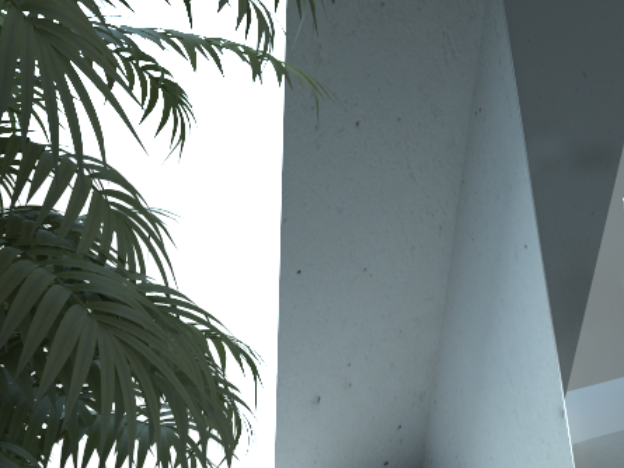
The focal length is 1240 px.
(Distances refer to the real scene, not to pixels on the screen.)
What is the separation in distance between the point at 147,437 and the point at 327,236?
65.8 inches

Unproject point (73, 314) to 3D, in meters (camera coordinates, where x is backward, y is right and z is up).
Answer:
(-1.04, -0.19, -0.07)

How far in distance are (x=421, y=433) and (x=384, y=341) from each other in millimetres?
419

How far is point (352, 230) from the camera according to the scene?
2.87m

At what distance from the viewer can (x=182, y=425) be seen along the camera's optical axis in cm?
110

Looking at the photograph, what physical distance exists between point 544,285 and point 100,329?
166 centimetres

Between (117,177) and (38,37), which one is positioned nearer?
(38,37)

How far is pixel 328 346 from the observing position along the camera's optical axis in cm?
309

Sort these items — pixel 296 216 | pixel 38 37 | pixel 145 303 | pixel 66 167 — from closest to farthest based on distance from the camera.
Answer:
pixel 38 37 → pixel 145 303 → pixel 66 167 → pixel 296 216

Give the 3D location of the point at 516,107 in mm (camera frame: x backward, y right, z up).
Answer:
(-2540, 422, 262)

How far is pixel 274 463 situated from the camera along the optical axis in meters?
3.30

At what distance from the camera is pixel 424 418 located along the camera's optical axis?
3394 millimetres

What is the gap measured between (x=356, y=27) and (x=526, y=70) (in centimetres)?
36

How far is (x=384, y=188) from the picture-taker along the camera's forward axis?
9.26ft

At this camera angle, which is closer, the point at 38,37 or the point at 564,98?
the point at 38,37

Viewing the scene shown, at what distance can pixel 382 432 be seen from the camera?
11.1 feet

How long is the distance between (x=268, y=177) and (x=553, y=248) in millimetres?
684

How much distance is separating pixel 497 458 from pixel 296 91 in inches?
41.2

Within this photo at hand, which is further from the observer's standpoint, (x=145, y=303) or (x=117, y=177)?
(x=117, y=177)

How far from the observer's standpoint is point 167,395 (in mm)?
1109

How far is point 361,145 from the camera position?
2721mm

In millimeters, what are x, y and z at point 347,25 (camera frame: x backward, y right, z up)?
(-2517, 72, 421)

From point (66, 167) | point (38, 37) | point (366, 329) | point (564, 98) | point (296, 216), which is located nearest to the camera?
point (38, 37)
